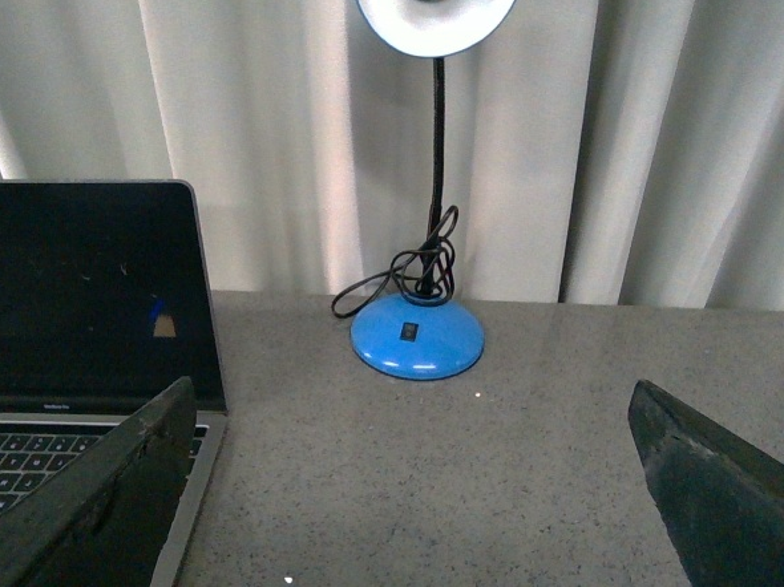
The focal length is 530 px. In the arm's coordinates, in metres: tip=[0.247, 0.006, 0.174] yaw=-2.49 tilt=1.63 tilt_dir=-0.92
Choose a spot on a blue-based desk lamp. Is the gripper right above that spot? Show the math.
Blue-based desk lamp: pixel (419, 335)
Spot straight below the gripper: below the picture
Error right in the picture ≈ 0.043 m
Error up in the picture ≈ 0.362 m
Picture right, in the arm's axes = (cos(yaw), sin(yaw)) = (cos(-2.49), sin(-2.49)) = (-0.795, -0.606)
Picture up, in the arm's axes = (-sin(yaw), cos(yaw)) = (0.606, -0.795)
Move = error right × picture right + error up × picture up = 0.043 × (-0.795, -0.606) + 0.362 × (0.606, -0.795) = (0.185, -0.314) m
Target = tip + move = (0.247, 0.006) + (0.185, -0.314) = (0.432, -0.308) m
Distance to move = √(0.185² + (-0.314)²) = 0.364 m
Lined up (within 0.02 m)? 0.364 ≥ 0.02, so no
